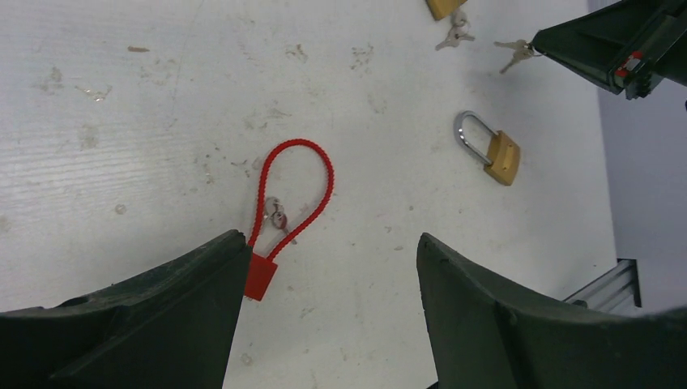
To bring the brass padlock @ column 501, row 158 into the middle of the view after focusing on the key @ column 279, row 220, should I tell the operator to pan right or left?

Right

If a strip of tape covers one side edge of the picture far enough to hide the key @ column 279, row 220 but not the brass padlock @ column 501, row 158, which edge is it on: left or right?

Left

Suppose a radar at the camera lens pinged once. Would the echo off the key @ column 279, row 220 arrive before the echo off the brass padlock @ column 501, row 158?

Yes

